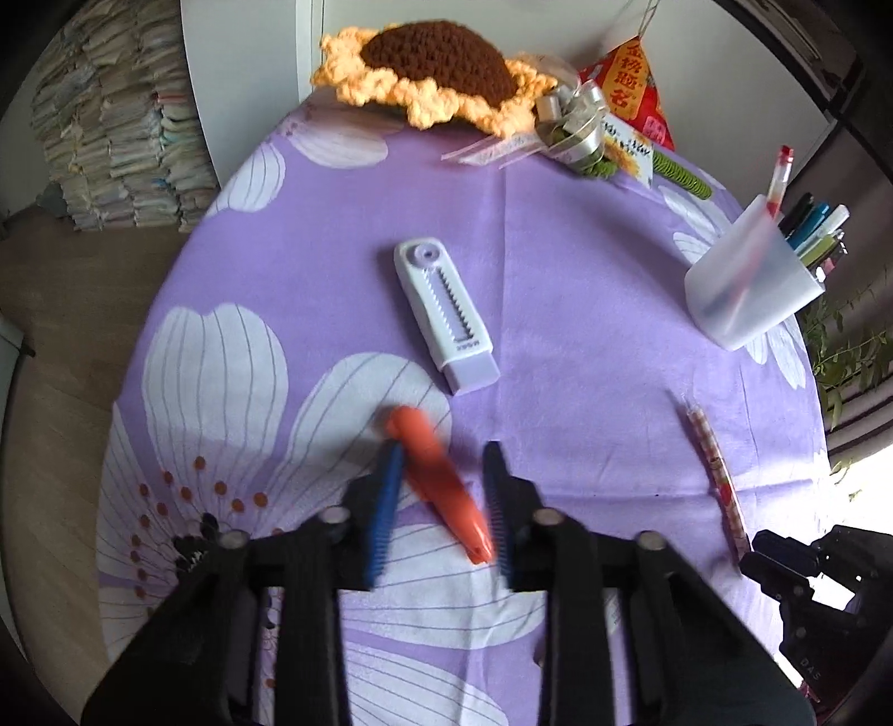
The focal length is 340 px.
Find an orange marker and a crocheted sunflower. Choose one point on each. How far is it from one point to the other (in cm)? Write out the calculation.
Orange marker: pixel (432, 474), depth ≈ 11.8 cm
Crocheted sunflower: pixel (435, 69), depth ≈ 17.2 cm
Difference in the image plane ≈ 24.4 cm
Depth difference = 17.2 - 11.8 = 5.4 cm
Total distance = √(difference in the image plane² + depth difference²) = √(24.4² + 5.4²) = 25.0 cm
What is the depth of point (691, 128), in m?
0.422
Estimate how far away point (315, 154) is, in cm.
19.4
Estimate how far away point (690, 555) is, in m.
0.127
